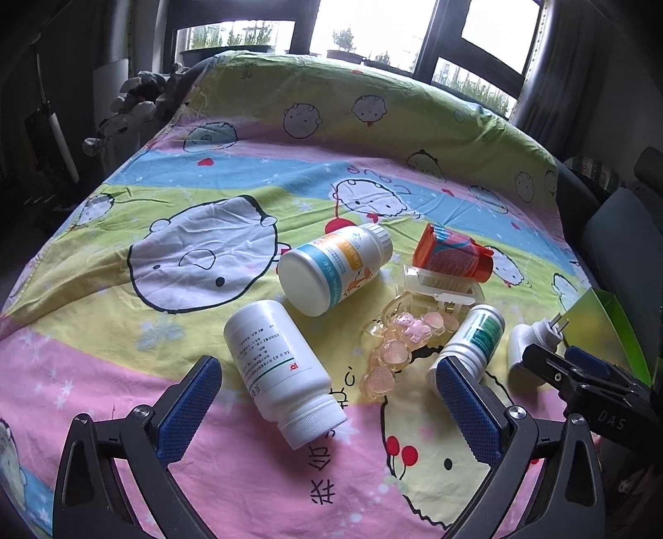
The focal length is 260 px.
For my depth test, please say which of the point at (x=411, y=444) and the point at (x=451, y=275) is the farther object.
point at (x=451, y=275)
I need to know which of the point at (x=223, y=433) and the point at (x=398, y=322) is farther from the camera.
point at (x=398, y=322)
Distance from the point at (x=411, y=444) to the point at (x=510, y=144) (centimetres)? Just the number.
69.8
How much deeper does the point at (x=510, y=144) sit in the image than the point at (x=178, y=310) (centimetres)? Just the number.
28.3
How far away does the point at (x=378, y=424) sit from the point where this was shot (centimetres)? Just the number.
14.3
